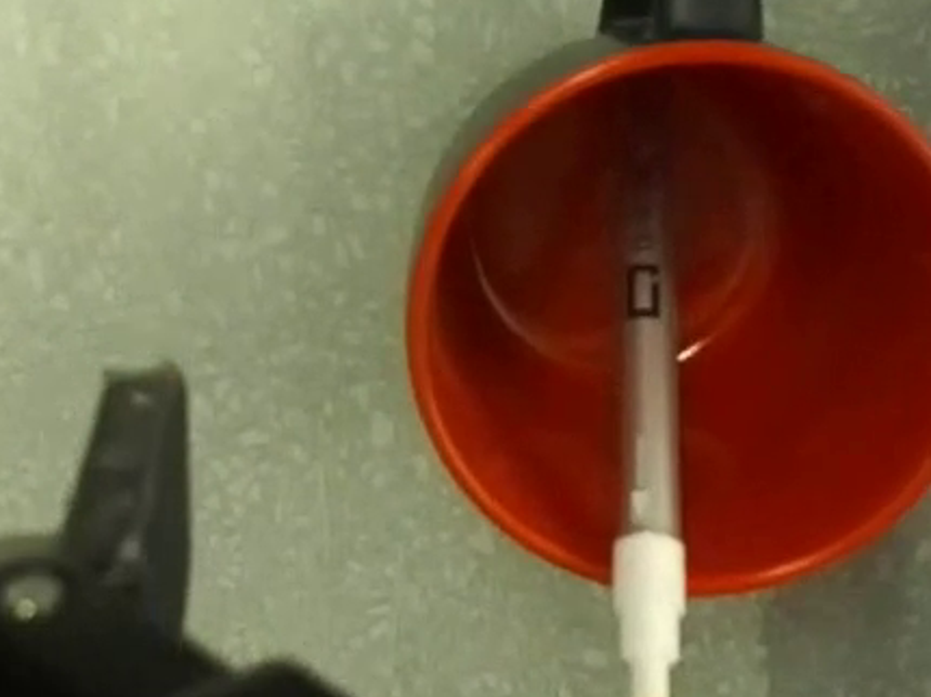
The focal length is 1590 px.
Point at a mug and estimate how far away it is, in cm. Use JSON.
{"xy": [830, 247], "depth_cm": 28.1}
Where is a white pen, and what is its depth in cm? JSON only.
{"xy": [646, 550], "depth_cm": 24.2}
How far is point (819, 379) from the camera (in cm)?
27.6
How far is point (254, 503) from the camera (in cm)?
34.4
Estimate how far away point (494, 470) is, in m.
0.256
